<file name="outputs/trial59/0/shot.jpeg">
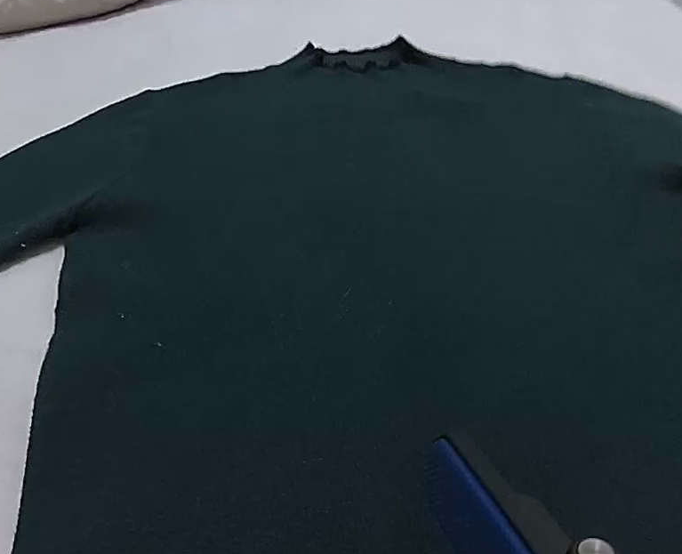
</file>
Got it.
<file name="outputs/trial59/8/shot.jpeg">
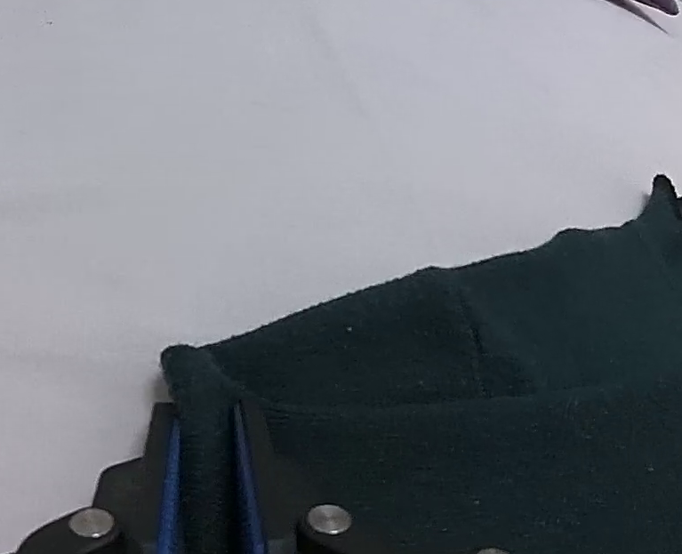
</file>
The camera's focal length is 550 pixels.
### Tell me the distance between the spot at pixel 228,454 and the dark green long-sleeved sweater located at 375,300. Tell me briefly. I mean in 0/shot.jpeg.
Close to 0.111 meters.

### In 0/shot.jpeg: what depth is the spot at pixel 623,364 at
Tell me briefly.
Depth: 0.263 meters.

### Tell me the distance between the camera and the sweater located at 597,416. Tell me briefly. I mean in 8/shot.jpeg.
0.142 meters from the camera.

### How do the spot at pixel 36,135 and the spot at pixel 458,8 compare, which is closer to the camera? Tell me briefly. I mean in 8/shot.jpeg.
The spot at pixel 36,135 is closest.

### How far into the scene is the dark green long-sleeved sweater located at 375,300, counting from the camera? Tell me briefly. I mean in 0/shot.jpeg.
0.286 meters or so.

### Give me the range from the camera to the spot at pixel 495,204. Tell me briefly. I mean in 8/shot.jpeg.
I'd say 0.194 meters.

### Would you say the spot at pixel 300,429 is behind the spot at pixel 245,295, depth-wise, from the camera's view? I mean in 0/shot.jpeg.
No.

